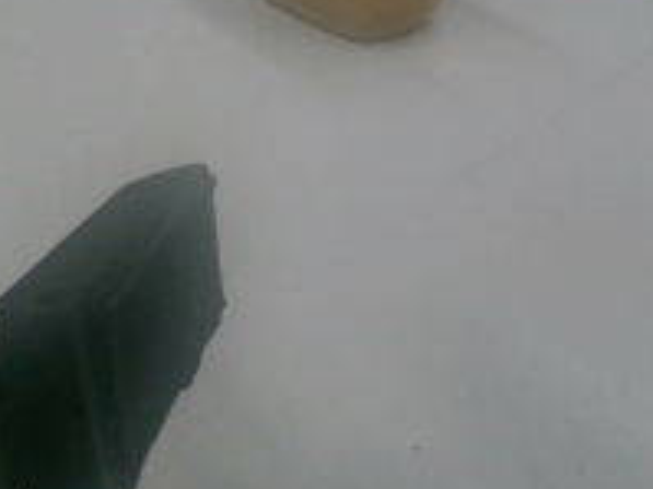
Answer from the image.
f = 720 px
> Give me the depth of pixel (172, 484). Roughly is fine.
In camera coordinates, pixel (172, 484) has a depth of 15 centimeters.
> Estimate the camera's range to pixel (451, 152). Roughly is fine.
Pixel (451, 152) lies at roughly 25 centimeters from the camera.
> How far does pixel (533, 77) lie from the point of view of this shot? Roughly is fine.
Pixel (533, 77) has a depth from the camera of 30 centimeters.
